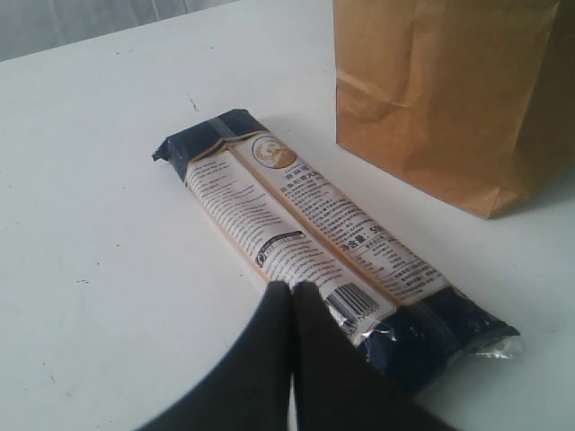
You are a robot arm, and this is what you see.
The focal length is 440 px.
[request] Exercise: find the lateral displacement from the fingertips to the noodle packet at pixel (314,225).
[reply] right 0.016 m
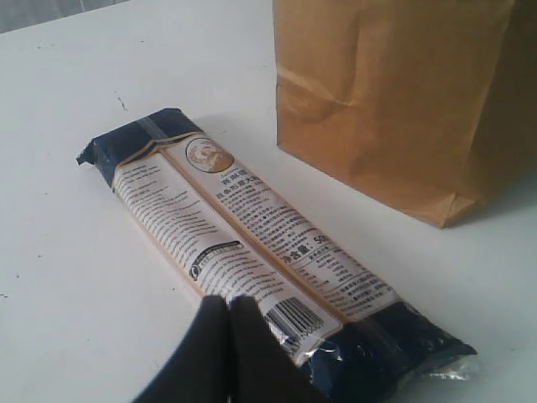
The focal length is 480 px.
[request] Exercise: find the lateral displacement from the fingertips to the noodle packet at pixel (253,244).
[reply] right 0.016 m
